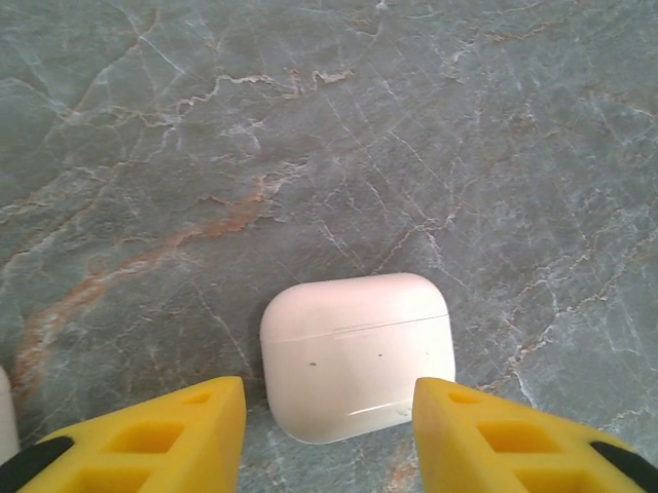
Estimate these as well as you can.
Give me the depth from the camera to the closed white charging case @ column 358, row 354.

0.111 m

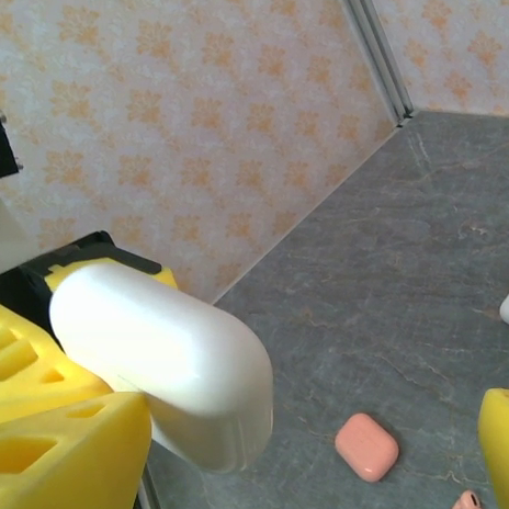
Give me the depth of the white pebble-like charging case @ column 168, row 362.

0.085 m

